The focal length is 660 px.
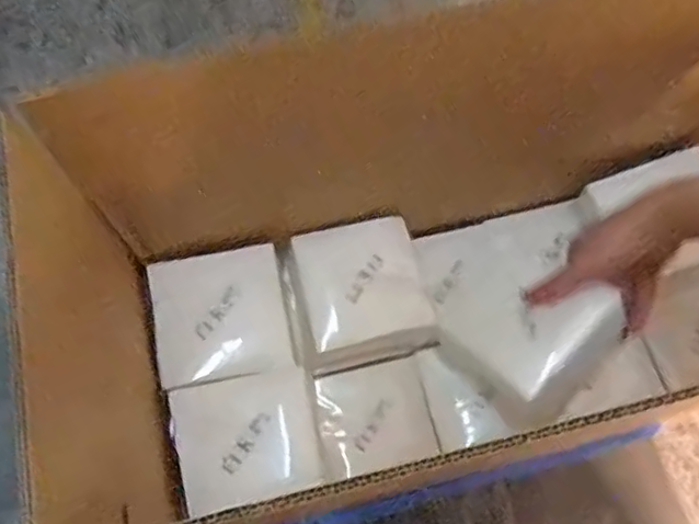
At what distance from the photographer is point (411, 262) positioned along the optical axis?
0.644m

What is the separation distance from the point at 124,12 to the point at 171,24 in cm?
8.7

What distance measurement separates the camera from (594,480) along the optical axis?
0.974 meters

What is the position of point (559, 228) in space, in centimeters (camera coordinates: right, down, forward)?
(23.0, -3.7, 72.7)

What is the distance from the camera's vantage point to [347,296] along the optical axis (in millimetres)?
620

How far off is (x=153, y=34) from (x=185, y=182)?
2.353ft

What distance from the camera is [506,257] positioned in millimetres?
746

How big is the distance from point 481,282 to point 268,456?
321 mm

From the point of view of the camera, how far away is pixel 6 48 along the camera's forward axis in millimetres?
1216

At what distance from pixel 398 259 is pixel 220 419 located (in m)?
0.221

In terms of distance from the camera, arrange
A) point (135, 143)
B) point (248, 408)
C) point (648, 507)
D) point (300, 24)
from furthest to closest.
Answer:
point (300, 24) > point (648, 507) > point (135, 143) > point (248, 408)

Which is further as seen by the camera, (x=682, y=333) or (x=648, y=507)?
(x=648, y=507)

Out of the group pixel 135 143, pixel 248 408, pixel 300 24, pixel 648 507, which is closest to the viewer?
pixel 248 408

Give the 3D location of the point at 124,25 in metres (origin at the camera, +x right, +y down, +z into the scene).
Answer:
(-0.425, -0.446, 1.254)

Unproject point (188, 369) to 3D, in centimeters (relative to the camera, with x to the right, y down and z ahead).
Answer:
(-13.7, 9.2, 56.6)

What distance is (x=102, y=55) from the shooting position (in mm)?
1257

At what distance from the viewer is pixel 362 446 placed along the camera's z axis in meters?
0.646

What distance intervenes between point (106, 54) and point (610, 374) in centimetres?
105.5

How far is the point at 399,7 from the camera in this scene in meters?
1.322

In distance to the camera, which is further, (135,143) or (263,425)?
(135,143)

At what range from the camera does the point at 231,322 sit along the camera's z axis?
59.0 cm

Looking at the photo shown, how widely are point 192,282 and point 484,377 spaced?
0.288 m

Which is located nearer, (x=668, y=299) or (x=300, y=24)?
(x=668, y=299)
